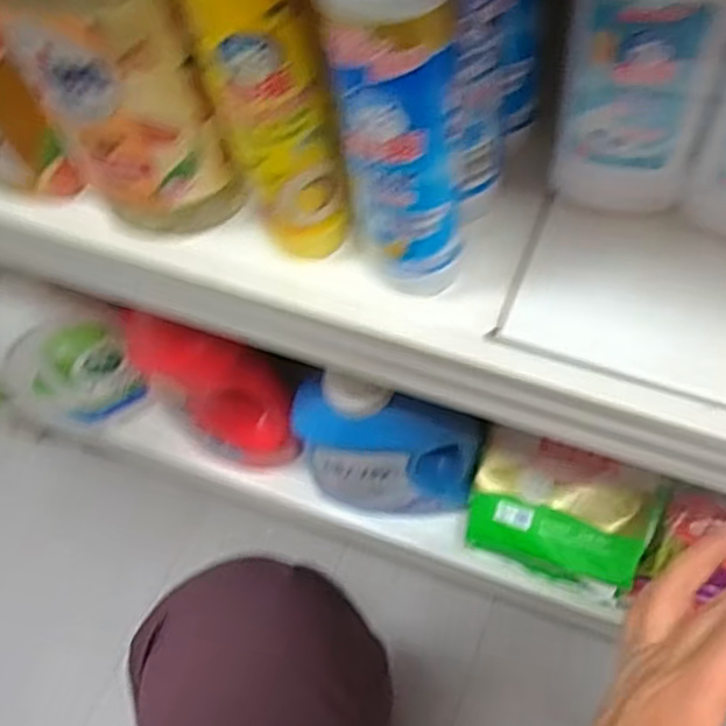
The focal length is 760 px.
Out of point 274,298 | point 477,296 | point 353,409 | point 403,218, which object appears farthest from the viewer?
point 353,409

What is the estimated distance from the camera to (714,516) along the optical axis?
2.202ft

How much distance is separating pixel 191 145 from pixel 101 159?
51mm

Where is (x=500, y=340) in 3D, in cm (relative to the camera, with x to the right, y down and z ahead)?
(7.8, -1.3, 42.6)

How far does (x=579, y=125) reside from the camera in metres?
0.406

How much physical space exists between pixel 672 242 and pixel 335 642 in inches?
12.84

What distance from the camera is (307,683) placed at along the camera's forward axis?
1.561ft

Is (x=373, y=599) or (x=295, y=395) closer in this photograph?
(x=295, y=395)

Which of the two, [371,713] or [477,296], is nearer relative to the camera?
[477,296]

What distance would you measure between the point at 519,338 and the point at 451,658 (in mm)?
605

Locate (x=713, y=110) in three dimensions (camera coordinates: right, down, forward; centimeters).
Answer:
(18.8, -13.5, 38.4)

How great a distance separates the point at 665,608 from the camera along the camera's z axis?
33.8cm

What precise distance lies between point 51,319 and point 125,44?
0.444 meters

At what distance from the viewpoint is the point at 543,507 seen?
0.702m

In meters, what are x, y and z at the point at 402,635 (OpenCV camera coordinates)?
(0.049, 0.324, 0.934)

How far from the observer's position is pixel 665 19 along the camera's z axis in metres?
0.336

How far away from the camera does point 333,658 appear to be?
0.491 meters

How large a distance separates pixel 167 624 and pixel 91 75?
12.90 inches

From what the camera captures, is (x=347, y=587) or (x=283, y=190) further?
(x=347, y=587)

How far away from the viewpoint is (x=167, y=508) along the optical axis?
1.018 metres

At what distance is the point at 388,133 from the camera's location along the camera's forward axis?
33.5 cm

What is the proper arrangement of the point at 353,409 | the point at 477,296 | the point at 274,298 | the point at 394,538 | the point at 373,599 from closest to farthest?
the point at 477,296, the point at 274,298, the point at 353,409, the point at 394,538, the point at 373,599

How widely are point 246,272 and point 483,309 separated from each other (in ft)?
0.503
